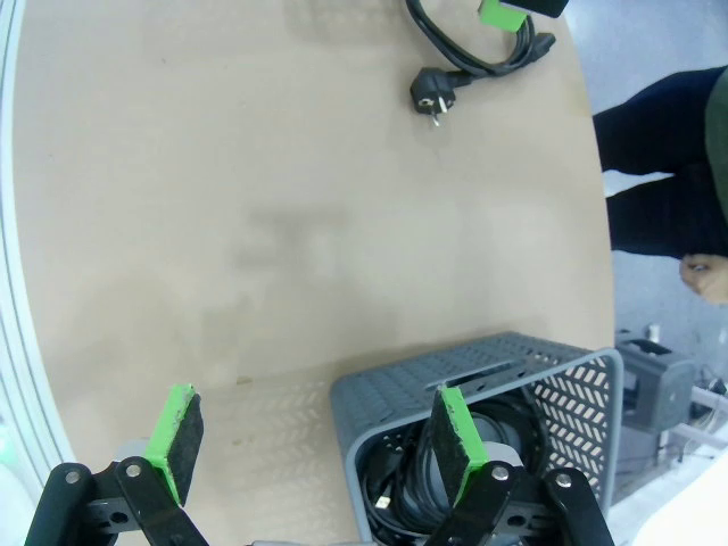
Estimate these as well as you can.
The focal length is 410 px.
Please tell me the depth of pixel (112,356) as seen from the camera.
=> 0.305 meters
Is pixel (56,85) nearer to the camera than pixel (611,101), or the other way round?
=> pixel (56,85)
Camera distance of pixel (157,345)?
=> 0.314 meters
